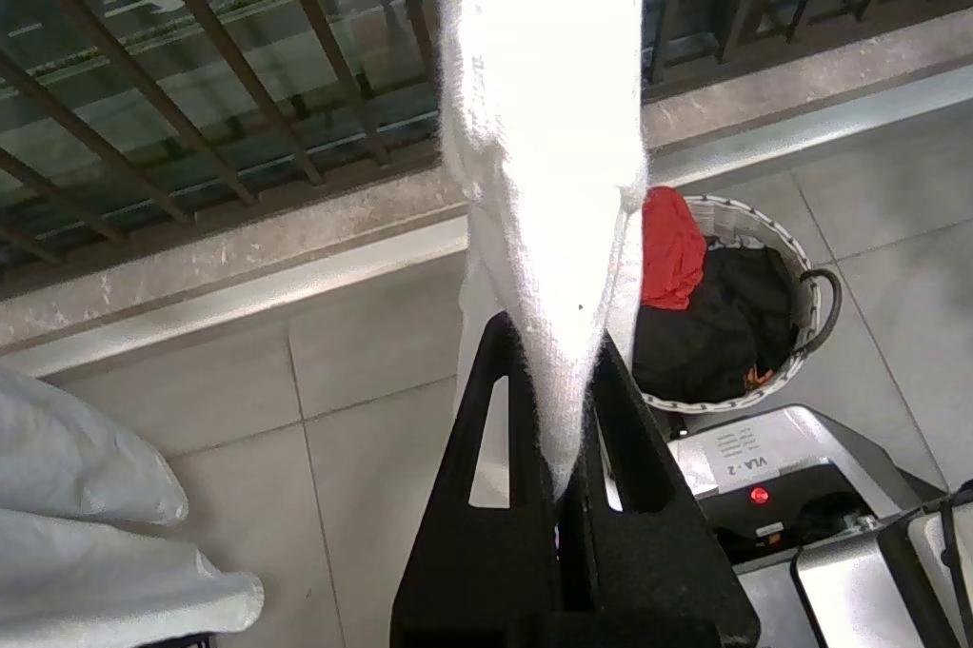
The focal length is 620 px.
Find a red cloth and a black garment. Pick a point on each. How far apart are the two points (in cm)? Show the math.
Red cloth: pixel (671, 247), depth: about 95.4 cm
Black garment: pixel (714, 324), depth: about 95.9 cm
Offset across the image: about 13.7 cm
Depth offset = 95.9 - 95.4 = 0.5 cm
Total distance = sqrt(offset across the image^2 + depth offset^2) = sqrt(13.7^2 + 0.5^2) = 13.7 cm
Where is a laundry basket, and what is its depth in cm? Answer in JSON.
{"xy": [773, 284], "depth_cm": 95.1}
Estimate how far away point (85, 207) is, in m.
1.07
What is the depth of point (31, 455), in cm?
66.4
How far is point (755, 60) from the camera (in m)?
1.09
